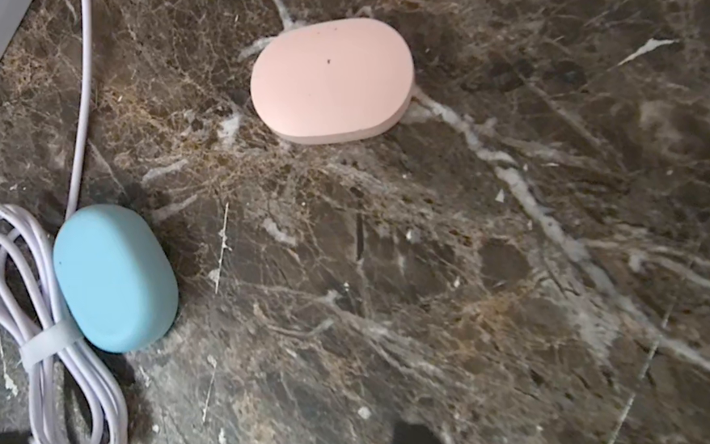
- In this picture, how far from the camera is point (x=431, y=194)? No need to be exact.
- About 22 cm from the camera.
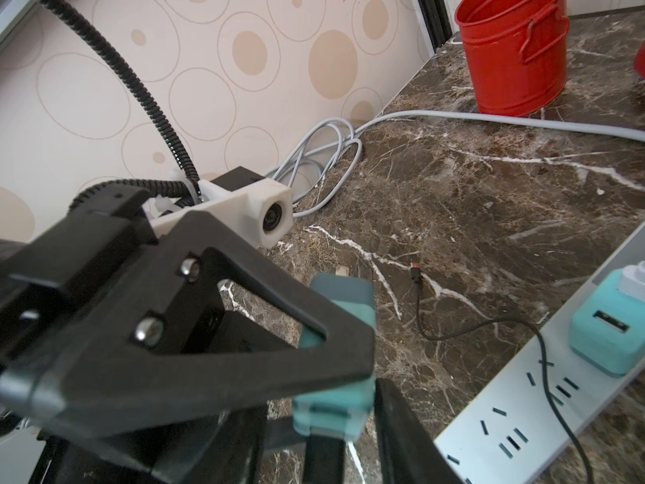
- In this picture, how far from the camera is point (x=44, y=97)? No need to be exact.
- About 36 cm from the camera.
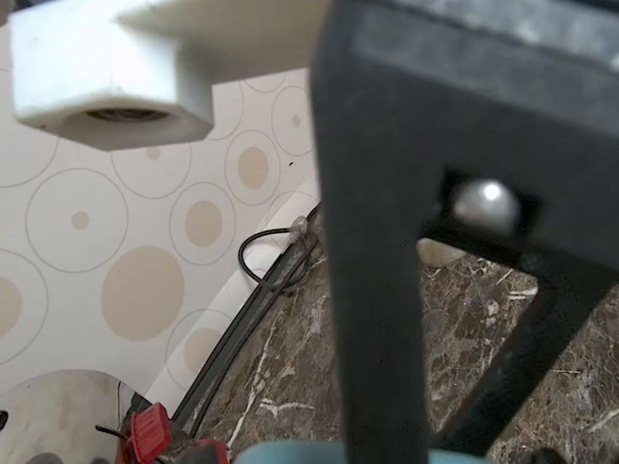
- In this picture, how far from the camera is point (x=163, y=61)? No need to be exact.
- About 10 cm from the camera.
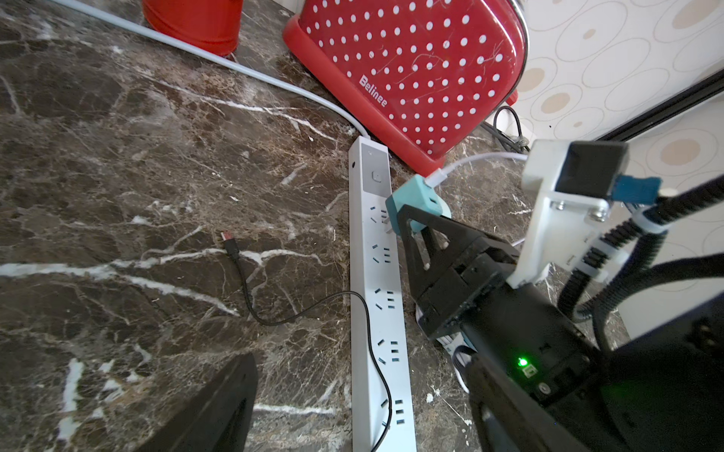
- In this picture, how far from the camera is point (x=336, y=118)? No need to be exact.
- About 35 cm from the camera.
